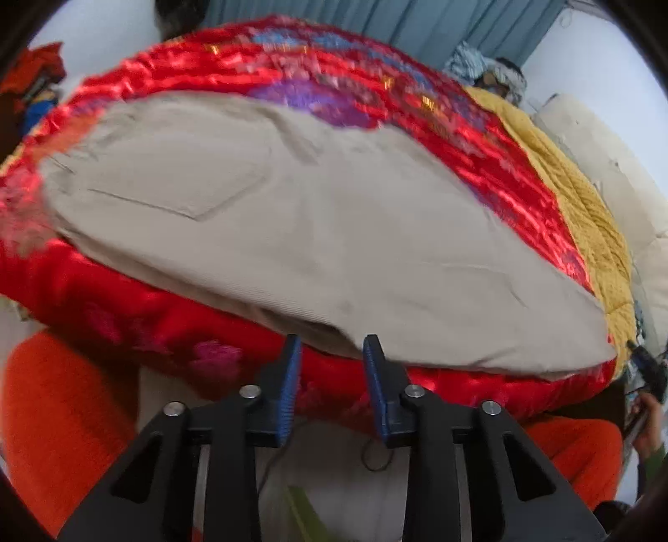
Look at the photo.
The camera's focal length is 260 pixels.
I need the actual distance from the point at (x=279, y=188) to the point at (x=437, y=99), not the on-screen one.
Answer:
73.5cm.
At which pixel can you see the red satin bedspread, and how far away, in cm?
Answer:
(x=493, y=159), 48.3cm
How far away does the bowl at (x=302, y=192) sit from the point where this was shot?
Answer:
Not in view.
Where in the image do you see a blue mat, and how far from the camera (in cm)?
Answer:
Not found.
